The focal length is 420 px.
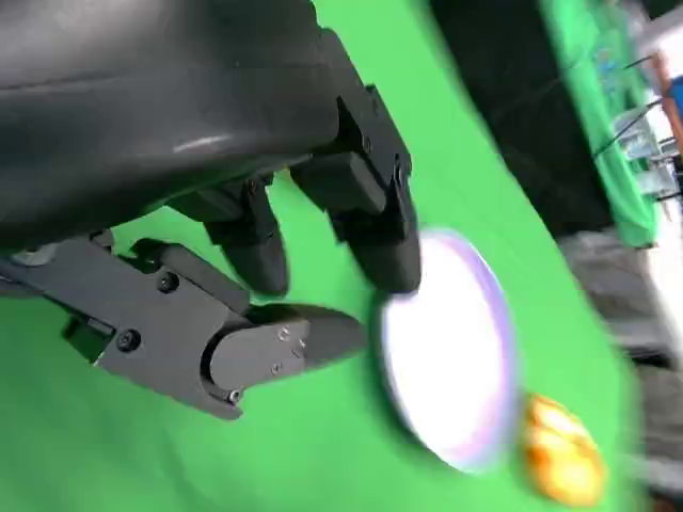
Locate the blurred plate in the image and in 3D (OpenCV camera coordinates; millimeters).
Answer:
[447, 352], at (90, 86, 377)

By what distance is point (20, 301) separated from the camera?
6.69 inches

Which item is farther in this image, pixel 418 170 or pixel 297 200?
pixel 418 170

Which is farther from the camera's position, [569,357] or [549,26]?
[549,26]

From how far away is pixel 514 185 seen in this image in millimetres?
621

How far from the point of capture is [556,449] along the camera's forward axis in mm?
418

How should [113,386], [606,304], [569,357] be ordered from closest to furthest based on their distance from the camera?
[113,386] → [569,357] → [606,304]

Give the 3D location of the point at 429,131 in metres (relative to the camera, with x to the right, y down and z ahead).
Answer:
(0.090, -0.139, 0.462)

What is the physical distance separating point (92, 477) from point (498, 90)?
889 mm

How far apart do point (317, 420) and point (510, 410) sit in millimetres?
213

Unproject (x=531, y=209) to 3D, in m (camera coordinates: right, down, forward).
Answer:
(0.285, -0.075, 0.647)

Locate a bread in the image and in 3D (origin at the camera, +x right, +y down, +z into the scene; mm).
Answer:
(560,459), at (212, 202, 414)

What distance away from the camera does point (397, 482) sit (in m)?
0.30

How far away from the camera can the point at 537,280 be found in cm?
59.3

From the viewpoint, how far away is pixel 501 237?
0.54m

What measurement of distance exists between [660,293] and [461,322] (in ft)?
2.91

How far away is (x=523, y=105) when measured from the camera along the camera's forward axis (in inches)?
32.94

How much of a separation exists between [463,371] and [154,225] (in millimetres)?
294

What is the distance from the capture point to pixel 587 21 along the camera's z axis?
2.732 ft
